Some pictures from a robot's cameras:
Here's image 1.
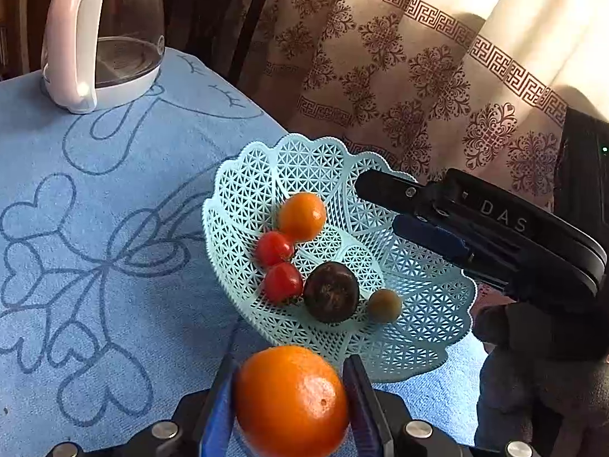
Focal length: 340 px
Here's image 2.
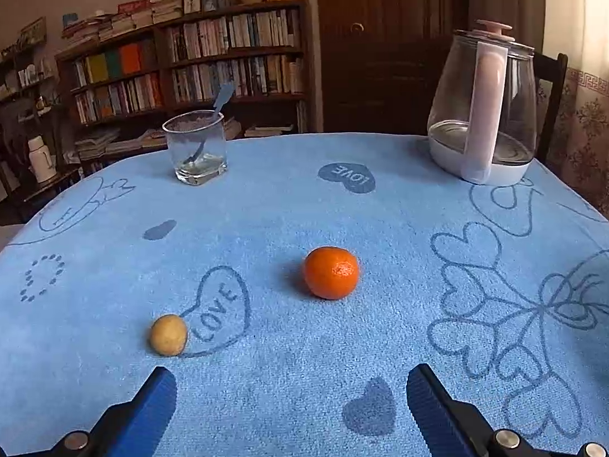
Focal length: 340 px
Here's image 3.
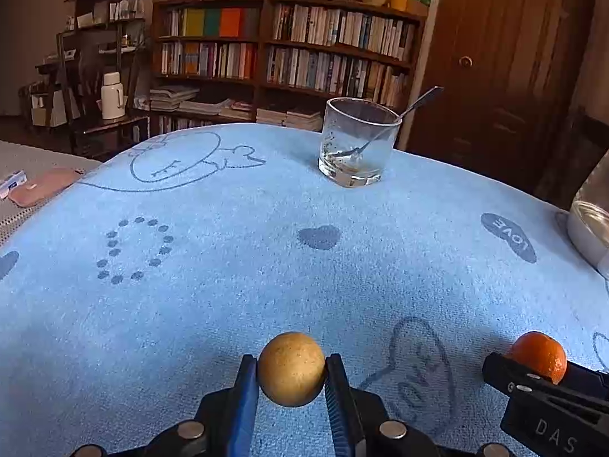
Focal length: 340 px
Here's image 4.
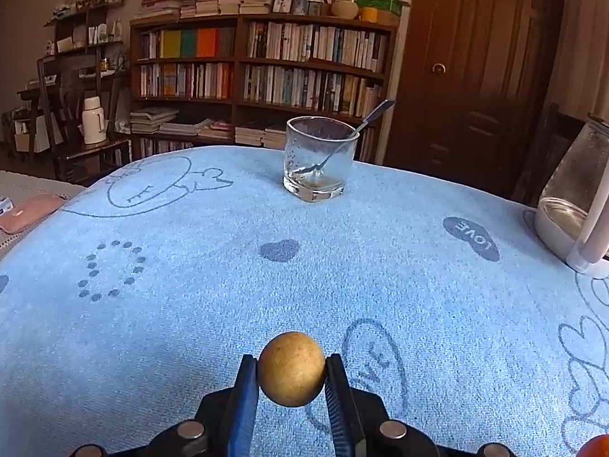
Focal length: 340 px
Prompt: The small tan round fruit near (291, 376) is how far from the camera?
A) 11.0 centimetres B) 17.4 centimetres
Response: A) 11.0 centimetres

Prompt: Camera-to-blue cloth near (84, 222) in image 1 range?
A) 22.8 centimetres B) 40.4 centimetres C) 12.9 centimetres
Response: A) 22.8 centimetres

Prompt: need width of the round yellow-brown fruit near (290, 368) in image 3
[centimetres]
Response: 2.3 centimetres

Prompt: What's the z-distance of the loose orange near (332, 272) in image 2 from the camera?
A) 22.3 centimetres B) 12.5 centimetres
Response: A) 22.3 centimetres

